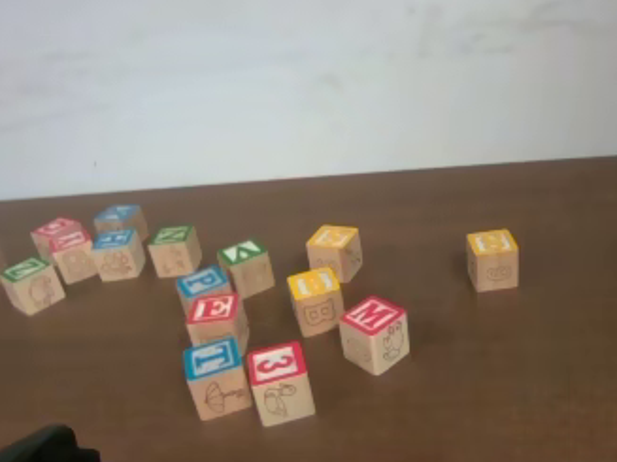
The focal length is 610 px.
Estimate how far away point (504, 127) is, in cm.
59.9
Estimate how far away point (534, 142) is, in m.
0.605
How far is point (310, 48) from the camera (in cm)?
57.2
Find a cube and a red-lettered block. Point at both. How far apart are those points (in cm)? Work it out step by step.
Cube: pixel (491, 249), depth ≈ 42.0 cm
Red-lettered block: pixel (374, 329), depth ≈ 35.7 cm
Gap across the image ≈ 9.1 cm
Depth gap = 42.0 − 35.7 = 6.3 cm
Total distance = √(gap across the image² + depth gap²) = √(9.1² + 6.3²) = 11.1 cm
